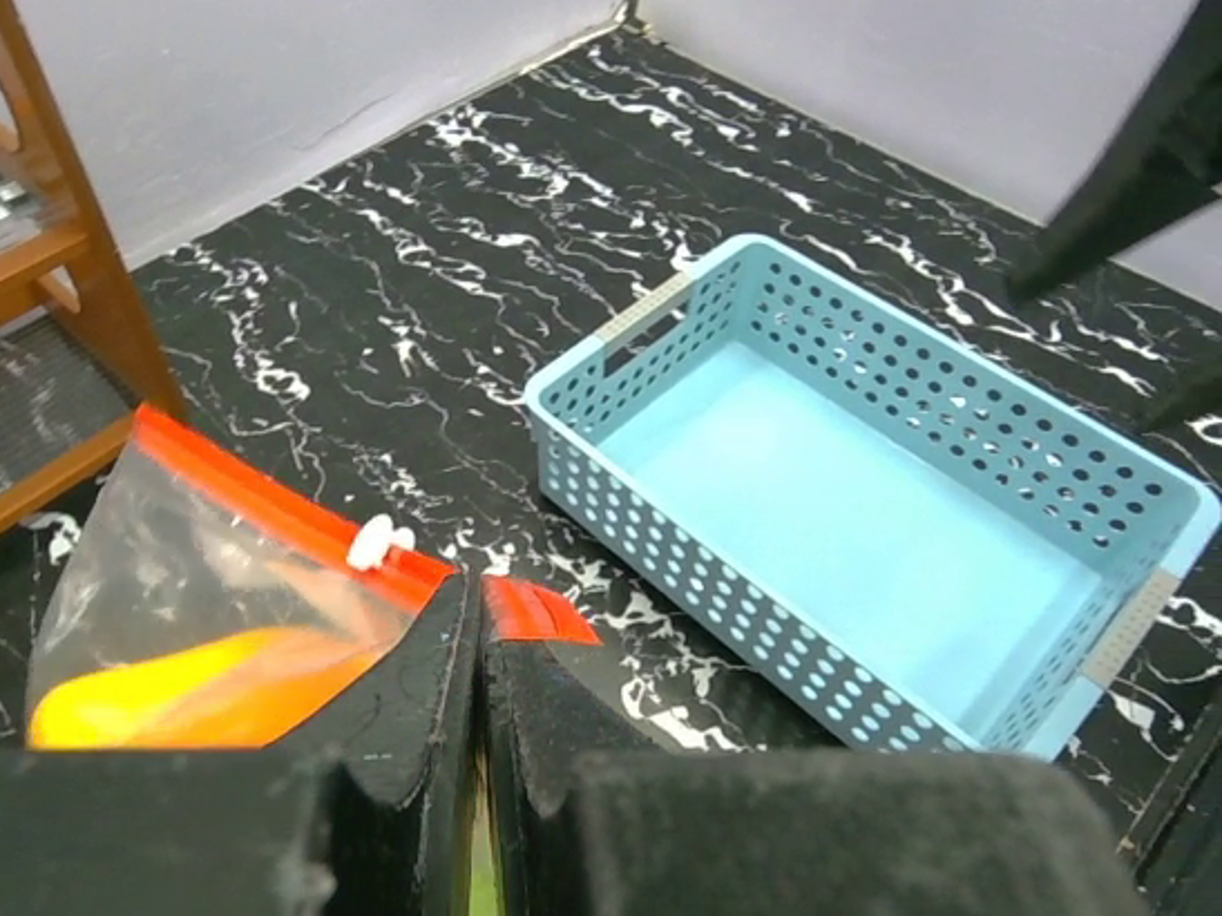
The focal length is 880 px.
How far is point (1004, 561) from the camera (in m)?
0.496
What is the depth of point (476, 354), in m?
0.606
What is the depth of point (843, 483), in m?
0.531
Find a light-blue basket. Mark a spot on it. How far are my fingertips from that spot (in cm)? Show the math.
Where the fingertips would meet: pixel (480, 602), depth ≈ 14.9 cm
Light-blue basket: pixel (932, 550), depth ≈ 50.1 cm
Ahead = object depth - fingertip depth = 50.1 - 14.9 = 35.2 cm
Right of the fingertips ≈ 25.6 cm
Down from the fingertips ≈ 1.5 cm
Straight-line distance = sqrt(ahead^2 + right^2 + down^2) = sqrt(35.2^2 + 25.6^2 + 1.5^2) = 43.6 cm
